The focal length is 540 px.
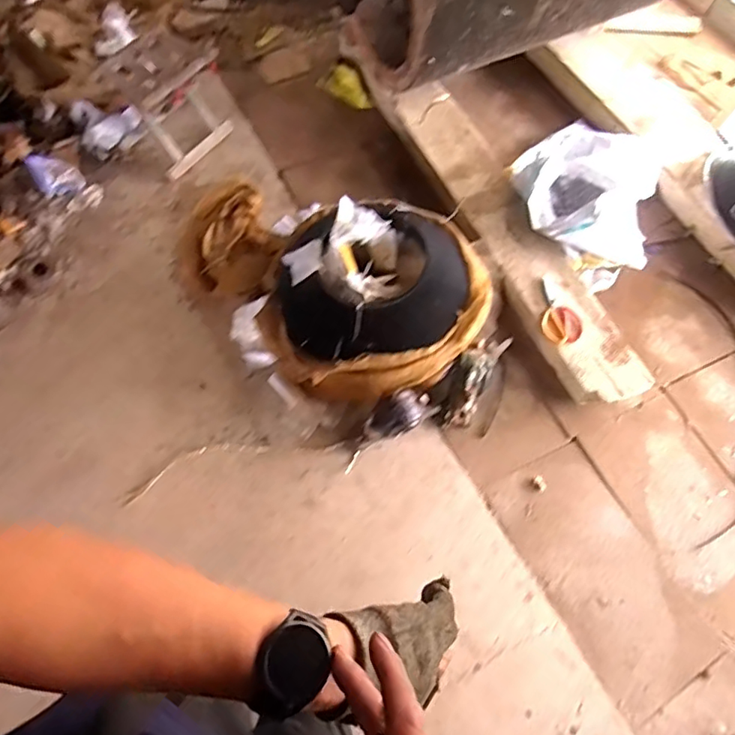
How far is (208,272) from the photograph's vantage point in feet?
4.998

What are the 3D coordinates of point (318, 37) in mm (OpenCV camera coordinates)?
(-176, -1179, 1942)

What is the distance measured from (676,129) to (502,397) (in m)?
1.060

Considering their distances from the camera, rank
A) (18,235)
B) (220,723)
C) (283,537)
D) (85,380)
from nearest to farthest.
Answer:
(220,723), (283,537), (85,380), (18,235)

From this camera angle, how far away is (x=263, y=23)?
6.517 feet

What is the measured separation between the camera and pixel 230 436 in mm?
1390

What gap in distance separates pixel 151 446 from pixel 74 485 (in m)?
0.195

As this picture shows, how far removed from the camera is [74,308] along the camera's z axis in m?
1.498

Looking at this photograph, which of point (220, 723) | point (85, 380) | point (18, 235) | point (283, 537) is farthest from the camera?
point (18, 235)

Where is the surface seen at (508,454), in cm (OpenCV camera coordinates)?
(36.4, 22.3, 139.8)

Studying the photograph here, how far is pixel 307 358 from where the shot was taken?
137.7 centimetres

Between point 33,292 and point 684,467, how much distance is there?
1.798 meters

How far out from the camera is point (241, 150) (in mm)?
1748

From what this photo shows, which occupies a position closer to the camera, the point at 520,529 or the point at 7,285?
the point at 520,529

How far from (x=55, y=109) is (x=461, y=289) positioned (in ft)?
4.611

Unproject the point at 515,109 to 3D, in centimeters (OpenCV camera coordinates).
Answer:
(50.4, -87.6, 184.7)

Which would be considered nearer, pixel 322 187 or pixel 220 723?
pixel 220 723

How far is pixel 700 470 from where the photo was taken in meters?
1.383

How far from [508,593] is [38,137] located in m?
1.896

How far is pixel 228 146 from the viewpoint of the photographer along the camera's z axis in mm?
1751

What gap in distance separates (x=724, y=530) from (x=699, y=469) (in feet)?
0.504

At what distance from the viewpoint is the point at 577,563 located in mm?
1298

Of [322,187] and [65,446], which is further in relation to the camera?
[322,187]
